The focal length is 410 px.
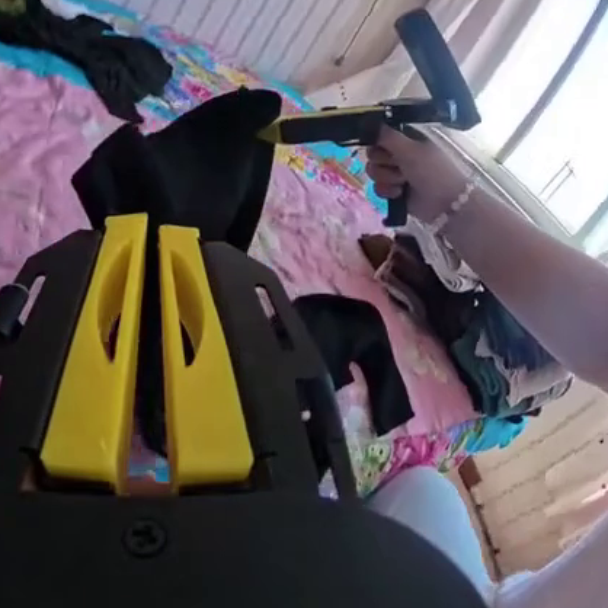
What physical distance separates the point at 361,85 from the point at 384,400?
241.0cm

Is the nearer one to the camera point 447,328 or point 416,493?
point 416,493

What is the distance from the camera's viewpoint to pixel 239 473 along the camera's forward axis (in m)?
0.068

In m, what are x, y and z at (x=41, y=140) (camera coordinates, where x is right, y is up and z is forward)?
(-0.521, 0.326, 0.661)

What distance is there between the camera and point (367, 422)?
0.832 meters

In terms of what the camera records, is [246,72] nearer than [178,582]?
No

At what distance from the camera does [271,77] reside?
2415 mm

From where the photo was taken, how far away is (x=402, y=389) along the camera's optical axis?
0.930 meters

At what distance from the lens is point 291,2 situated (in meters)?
2.175

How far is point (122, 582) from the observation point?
0.149 feet

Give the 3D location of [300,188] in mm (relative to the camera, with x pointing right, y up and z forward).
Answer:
(-2, 389, 1385)

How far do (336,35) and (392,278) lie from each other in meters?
2.101

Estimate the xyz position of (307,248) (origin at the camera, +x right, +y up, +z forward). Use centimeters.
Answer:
(1.2, 14.9, 112.4)

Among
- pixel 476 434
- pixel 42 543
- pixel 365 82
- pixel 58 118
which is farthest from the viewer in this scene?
pixel 365 82

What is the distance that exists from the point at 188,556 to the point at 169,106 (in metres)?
1.391

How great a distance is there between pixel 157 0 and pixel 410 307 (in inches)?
83.70

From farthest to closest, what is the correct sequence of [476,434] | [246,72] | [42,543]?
[246,72], [476,434], [42,543]

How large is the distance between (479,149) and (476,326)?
1.854 metres

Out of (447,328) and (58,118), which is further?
(447,328)

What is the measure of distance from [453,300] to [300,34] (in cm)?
214.1

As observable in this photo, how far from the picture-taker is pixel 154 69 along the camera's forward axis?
124.6 centimetres

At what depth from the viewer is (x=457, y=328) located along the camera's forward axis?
124.0 cm

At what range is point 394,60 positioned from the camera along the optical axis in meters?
2.567
